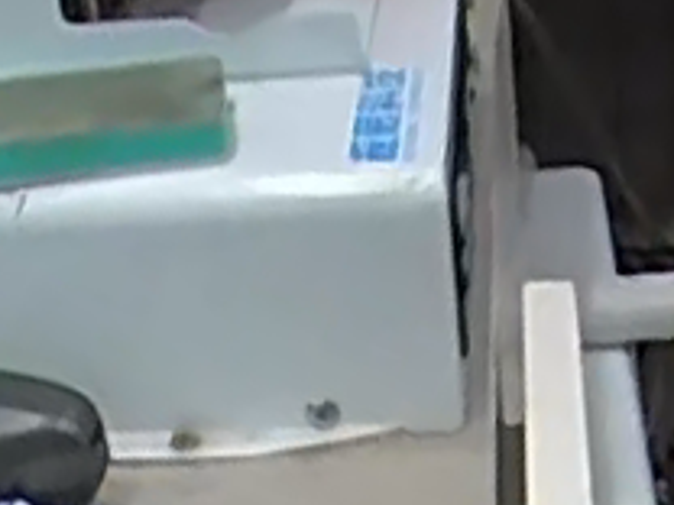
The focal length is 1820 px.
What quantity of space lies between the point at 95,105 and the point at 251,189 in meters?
0.046

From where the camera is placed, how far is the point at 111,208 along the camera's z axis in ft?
1.455

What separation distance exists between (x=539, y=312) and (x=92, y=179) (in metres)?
0.170

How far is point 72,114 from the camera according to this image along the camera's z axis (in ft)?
1.462

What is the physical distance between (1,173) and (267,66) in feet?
0.280

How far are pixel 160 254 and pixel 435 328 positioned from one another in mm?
71

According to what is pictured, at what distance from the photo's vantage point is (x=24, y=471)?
425 millimetres

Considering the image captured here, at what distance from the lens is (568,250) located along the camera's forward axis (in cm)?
97.5

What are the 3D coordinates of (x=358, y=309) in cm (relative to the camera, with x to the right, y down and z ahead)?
(0.5, 1.4, 45.2)

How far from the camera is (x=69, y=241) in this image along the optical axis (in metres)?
0.448

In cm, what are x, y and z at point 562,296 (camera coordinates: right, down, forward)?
(7.0, 1.3, 57.4)

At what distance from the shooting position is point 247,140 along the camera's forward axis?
0.492m

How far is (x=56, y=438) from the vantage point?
42.4 centimetres

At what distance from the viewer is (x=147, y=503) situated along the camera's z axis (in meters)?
0.445

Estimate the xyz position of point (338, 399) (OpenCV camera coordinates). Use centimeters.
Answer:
(0.0, 3.7, 46.2)

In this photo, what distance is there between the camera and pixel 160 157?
442mm
